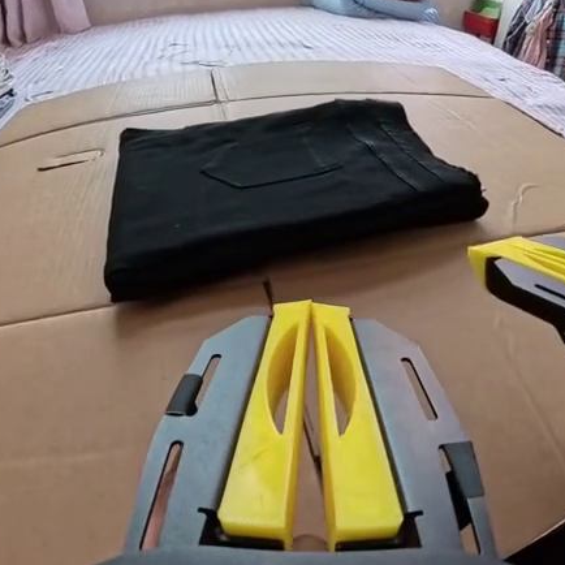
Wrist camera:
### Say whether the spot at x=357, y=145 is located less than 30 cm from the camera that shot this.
No

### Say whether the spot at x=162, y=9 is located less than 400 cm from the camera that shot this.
Yes

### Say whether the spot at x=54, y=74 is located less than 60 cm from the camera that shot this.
No

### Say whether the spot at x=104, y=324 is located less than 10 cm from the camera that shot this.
No

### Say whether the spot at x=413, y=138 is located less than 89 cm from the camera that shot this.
Yes

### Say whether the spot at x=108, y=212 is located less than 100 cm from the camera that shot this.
Yes

